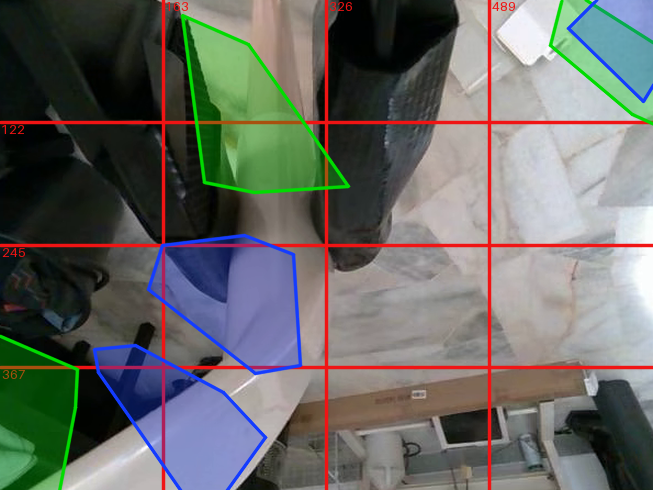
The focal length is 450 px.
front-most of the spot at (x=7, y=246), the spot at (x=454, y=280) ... spot at (x=7, y=246)
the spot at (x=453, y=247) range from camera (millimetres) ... 1141
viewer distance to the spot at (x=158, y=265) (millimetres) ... 1201
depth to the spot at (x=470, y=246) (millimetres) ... 1137
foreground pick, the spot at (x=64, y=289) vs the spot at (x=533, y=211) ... spot at (x=64, y=289)
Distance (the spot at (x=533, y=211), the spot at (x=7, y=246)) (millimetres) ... 1109
